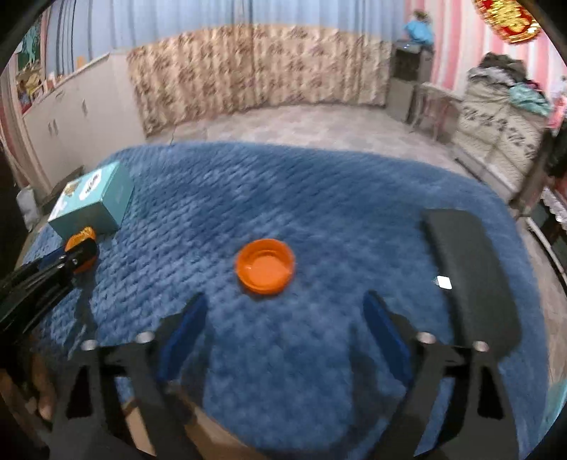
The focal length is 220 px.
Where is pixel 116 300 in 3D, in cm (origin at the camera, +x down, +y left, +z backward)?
(6.1, 14.9, -14.4)

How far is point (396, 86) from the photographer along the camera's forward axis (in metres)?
1.880

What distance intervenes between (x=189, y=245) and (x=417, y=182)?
0.849ft

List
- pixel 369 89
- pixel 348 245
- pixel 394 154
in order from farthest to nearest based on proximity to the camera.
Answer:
pixel 369 89, pixel 394 154, pixel 348 245

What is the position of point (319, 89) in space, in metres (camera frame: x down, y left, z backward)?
(-1.594, -0.390, -2.046)

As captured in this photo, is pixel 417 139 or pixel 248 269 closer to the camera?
pixel 248 269

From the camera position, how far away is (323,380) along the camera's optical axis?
0.112m

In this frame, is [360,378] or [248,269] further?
[248,269]

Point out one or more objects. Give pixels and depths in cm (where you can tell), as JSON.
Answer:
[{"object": "peel", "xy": [83, 235]}, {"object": "orange bottle cap", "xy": [266, 271], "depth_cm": 16.4}]

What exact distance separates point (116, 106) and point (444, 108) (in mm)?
2987

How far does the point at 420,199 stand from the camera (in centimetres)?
20.7

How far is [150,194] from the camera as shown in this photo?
227 mm

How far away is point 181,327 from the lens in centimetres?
7.7

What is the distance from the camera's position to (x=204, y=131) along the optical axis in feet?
5.446

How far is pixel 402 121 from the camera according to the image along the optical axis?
2.032 metres

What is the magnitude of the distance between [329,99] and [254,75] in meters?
0.925

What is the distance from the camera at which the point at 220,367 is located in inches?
4.61

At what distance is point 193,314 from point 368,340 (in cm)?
11.1
